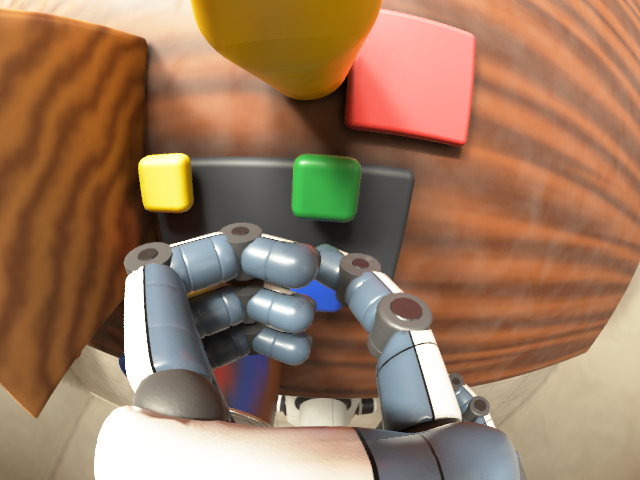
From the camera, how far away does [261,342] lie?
10.5 centimetres

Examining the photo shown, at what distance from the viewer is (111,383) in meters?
1.959

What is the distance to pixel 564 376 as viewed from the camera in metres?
1.594

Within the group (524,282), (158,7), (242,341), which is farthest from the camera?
(524,282)

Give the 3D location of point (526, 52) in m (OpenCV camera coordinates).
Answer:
(0.190, -0.172, 0.137)

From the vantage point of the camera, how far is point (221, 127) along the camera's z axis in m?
0.181

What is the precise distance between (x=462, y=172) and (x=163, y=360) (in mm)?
231

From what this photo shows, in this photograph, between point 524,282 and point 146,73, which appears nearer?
point 146,73

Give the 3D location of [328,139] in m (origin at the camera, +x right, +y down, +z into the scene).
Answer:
(0.006, -0.076, 0.186)

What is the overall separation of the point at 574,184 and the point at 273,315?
13.29 inches

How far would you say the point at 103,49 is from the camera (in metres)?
0.096

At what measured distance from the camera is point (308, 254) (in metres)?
0.083

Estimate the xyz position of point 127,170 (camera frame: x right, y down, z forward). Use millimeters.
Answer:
(-155, -56, 162)

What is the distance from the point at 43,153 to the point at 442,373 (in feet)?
0.689

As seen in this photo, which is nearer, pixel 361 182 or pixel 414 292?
pixel 361 182

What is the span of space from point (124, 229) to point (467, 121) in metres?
0.285

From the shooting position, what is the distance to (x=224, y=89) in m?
0.167

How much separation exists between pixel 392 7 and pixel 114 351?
59.5 cm

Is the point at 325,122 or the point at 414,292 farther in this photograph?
the point at 414,292

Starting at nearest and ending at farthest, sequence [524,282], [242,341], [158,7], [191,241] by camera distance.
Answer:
1. [191,241]
2. [242,341]
3. [158,7]
4. [524,282]

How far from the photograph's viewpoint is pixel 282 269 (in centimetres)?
8.1

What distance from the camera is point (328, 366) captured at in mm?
303

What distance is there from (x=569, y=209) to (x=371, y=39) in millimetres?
286
